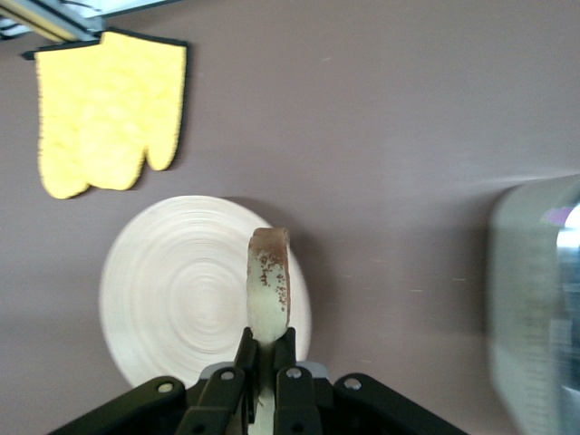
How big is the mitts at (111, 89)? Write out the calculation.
Physical span ≈ 22.8 cm
Edges: (109, 31), (115, 189)
Apparent span = sqrt((115 - 109)^2 + (189 - 31)^2) = 158 px
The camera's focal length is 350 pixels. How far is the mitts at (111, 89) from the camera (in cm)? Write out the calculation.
Distance = focal length * physical span / apparent span = 350 * 22.8 / 158 = 50.5 cm
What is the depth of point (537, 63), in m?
0.378
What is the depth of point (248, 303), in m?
0.149
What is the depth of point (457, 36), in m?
0.399
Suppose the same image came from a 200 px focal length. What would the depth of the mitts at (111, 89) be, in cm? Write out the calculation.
Distance = focal length * physical span / apparent span = 200 * 22.8 / 158 = 28.9 cm
